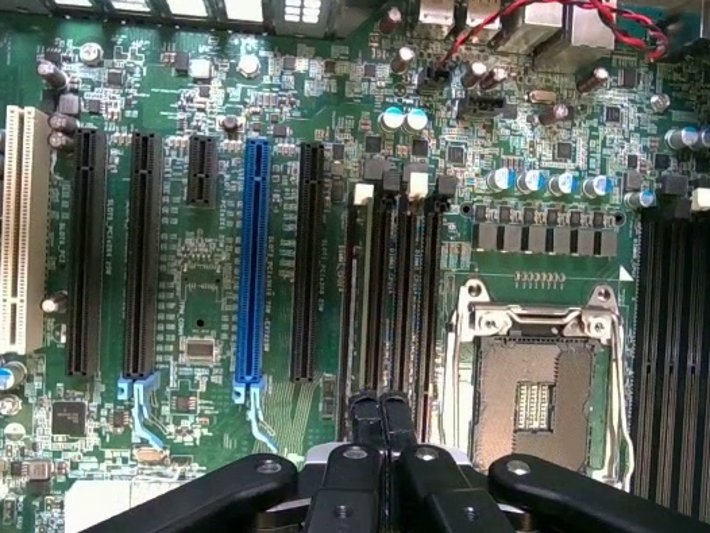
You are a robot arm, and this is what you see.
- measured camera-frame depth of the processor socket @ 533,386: 221 mm
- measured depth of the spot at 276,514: 97 mm
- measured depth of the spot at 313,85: 206 mm
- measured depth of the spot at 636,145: 225 mm
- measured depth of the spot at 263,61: 203 mm
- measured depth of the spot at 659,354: 227 mm
